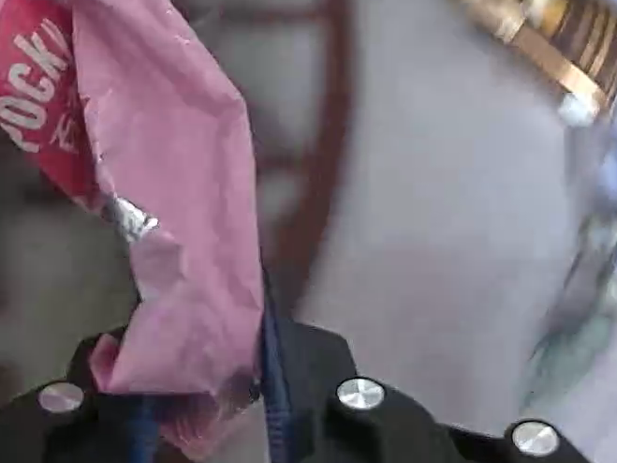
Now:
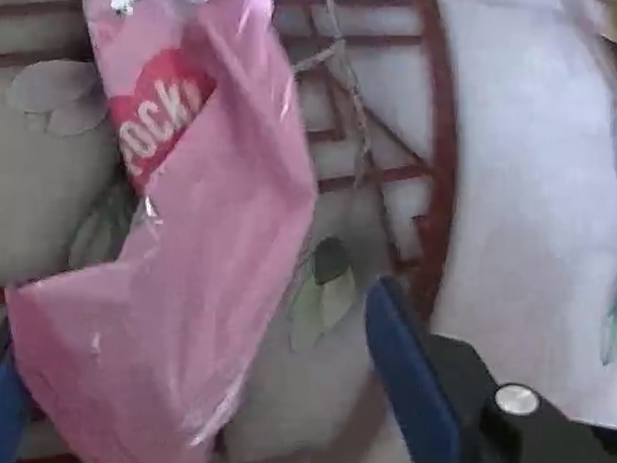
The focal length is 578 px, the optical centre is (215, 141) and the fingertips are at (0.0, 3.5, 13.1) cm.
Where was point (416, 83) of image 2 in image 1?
[304, 65]
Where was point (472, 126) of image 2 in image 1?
[371, 115]
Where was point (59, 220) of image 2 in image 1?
out of view
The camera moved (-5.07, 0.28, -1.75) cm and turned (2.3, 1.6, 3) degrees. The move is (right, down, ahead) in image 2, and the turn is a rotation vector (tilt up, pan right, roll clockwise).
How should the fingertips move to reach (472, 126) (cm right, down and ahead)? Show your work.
Match in image 1: (371, 115)
Lens distortion: too large to triangulate
Estimated depth ≈ 20.0 cm
Right of the camera ≈ 9.6 cm
Down from the camera ≈ -0.6 cm
From the fingertips = (right, down, depth) − fingertips = (9.6, -0.6, 20.0) − (0.0, 3.5, 13.1) = (9.6, -4.1, 6.9) cm
Between the fingers? no
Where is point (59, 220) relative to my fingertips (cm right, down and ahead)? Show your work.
Match in image 1: out of view, so can't triangulate
Estimated depth ≈ 14.7 cm
Right of the camera ≈ -4.1 cm
Down from the camera ≈ 2.1 cm
From the fingertips = (right, down, depth) − fingertips = (-4.1, 2.1, 14.7) − (0.0, 3.5, 13.1) = (-4.1, -1.4, 1.6) cm
Between the fingers? no
